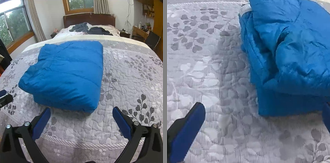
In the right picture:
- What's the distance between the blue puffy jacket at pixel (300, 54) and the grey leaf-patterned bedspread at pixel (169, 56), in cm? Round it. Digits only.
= 26
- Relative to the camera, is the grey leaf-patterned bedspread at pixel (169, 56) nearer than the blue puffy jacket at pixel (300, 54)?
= No.
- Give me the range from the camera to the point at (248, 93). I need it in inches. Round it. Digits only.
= 10
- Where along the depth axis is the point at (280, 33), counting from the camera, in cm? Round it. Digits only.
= 18
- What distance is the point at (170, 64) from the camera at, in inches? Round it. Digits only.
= 11
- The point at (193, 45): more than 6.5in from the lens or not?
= Yes.
